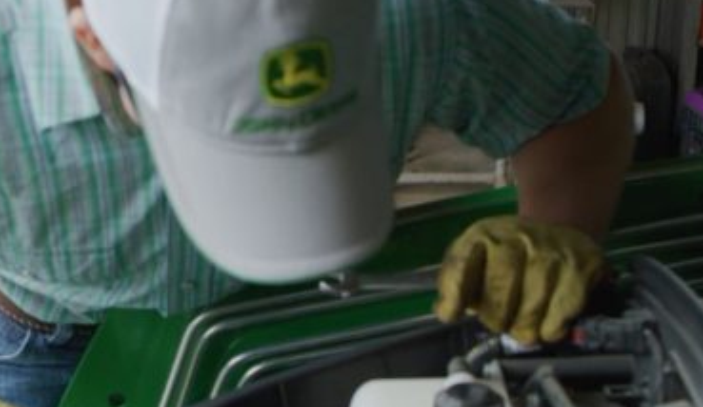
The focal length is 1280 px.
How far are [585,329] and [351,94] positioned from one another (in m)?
0.29

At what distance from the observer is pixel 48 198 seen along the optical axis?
1269 millimetres

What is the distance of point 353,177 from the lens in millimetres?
1052

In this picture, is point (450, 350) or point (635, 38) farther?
point (635, 38)

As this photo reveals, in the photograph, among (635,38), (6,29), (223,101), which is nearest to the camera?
(223,101)

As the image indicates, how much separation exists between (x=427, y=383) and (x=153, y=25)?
1.23 feet

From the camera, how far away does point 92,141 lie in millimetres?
1234

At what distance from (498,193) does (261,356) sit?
37 cm

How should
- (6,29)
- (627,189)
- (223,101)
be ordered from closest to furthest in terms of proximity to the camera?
(223,101) < (6,29) < (627,189)

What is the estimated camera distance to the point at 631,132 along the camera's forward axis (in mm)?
1489

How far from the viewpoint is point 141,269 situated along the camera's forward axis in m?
1.34

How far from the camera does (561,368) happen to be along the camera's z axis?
1096 mm

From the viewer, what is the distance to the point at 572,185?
1412mm

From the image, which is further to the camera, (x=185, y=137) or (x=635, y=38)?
(x=635, y=38)

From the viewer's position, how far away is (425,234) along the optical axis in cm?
147

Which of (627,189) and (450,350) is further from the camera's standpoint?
(627,189)

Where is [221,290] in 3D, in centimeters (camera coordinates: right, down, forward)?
(-14, 9, 138)

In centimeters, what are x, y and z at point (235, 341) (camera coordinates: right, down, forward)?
(-13, 15, 138)

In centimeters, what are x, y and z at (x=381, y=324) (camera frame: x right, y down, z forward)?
(3, 13, 140)

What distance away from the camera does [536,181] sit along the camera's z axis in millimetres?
1426

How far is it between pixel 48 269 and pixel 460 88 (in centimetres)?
48

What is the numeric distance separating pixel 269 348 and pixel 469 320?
9.9 inches

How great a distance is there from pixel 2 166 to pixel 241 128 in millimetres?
374
